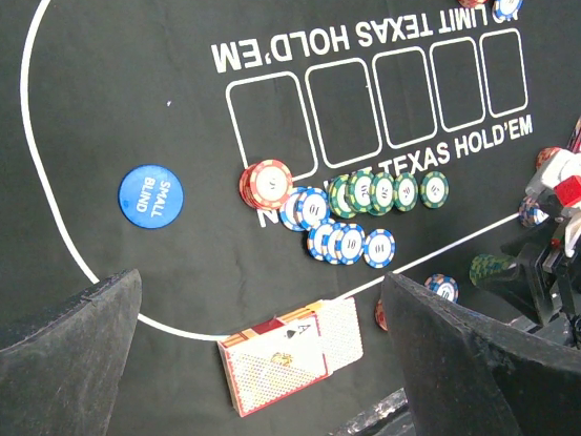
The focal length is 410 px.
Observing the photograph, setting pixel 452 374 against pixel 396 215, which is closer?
pixel 452 374

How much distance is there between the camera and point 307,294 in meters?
0.390

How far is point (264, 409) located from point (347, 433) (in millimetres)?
114

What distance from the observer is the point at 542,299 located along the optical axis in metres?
0.387

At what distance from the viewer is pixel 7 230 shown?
0.272 meters

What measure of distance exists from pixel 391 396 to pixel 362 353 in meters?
0.071

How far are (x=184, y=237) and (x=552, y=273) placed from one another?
0.316m

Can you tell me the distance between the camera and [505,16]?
0.491 metres

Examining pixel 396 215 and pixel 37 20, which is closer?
pixel 37 20

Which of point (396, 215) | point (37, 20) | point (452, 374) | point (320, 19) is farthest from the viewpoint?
point (396, 215)

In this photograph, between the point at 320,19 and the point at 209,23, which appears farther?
the point at 320,19

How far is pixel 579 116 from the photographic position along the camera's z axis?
0.580 m

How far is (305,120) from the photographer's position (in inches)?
14.92

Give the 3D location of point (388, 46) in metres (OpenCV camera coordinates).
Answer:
(0.097, -0.170, 0.419)

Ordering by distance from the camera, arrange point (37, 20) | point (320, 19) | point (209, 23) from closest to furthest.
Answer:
1. point (37, 20)
2. point (209, 23)
3. point (320, 19)

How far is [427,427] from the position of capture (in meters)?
0.111

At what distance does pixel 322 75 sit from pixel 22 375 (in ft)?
1.174

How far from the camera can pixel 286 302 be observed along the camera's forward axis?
0.380 meters

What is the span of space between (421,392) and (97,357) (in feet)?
0.298

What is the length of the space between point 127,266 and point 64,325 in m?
0.231

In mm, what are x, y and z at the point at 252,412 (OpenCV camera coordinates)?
(-35, 179, 370)

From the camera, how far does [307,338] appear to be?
0.369 meters

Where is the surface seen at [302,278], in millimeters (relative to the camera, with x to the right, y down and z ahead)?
(10, 57, 387)
